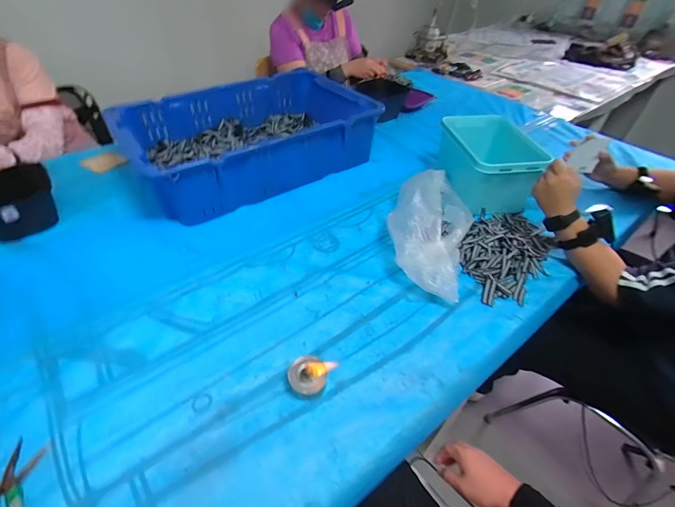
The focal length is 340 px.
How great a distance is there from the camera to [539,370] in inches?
37.40

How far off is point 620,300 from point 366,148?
2.345ft

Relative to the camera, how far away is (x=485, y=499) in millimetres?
525

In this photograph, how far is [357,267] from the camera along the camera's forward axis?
74.2 centimetres

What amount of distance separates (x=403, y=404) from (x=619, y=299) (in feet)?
1.762

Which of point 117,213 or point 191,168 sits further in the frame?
point 117,213

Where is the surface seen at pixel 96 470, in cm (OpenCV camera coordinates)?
(-32.5, 29.3, 46.1)

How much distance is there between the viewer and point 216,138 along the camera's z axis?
3.460 feet

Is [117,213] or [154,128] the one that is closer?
[117,213]

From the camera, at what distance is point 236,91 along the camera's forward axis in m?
1.078

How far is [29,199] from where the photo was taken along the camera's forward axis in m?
0.776

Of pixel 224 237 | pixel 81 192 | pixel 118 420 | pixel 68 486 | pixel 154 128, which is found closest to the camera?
pixel 68 486

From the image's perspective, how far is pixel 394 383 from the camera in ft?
1.853

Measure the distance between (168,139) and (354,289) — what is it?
0.753 metres

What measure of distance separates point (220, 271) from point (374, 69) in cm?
108.3

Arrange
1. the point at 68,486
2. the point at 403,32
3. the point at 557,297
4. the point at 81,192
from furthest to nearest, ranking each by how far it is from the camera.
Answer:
the point at 403,32 → the point at 81,192 → the point at 557,297 → the point at 68,486

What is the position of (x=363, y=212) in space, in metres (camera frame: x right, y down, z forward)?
(0.068, -0.104, 0.871)

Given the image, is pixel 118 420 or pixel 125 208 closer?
pixel 118 420

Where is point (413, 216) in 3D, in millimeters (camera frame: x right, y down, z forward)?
(158, -77, 709)

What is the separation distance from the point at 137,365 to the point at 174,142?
69.0cm

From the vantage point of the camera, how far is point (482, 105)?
1256mm

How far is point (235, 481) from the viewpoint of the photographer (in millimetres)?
458

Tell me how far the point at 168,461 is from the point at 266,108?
3.361ft
